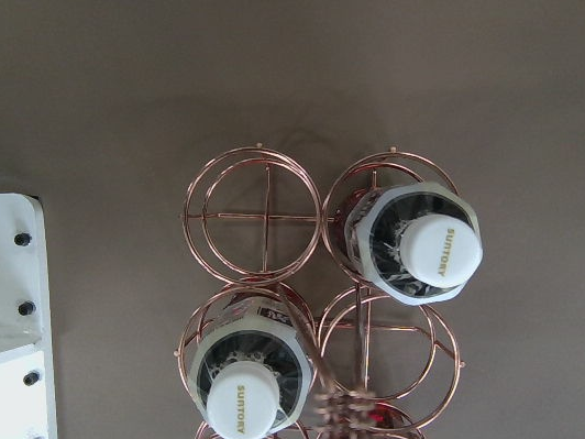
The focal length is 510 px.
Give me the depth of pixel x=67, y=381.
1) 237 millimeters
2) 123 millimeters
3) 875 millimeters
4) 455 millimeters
4) 455 millimeters

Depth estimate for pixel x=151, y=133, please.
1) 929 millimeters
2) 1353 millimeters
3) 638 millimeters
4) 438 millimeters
4) 438 millimeters

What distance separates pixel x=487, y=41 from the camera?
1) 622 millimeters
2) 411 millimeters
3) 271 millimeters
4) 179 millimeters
2) 411 millimeters

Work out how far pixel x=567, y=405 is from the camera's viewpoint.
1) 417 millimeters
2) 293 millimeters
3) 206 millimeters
1) 417 millimeters

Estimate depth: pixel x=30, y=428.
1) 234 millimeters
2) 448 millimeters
2) 448 millimeters

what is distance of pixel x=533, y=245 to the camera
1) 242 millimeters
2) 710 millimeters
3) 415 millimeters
3) 415 millimeters

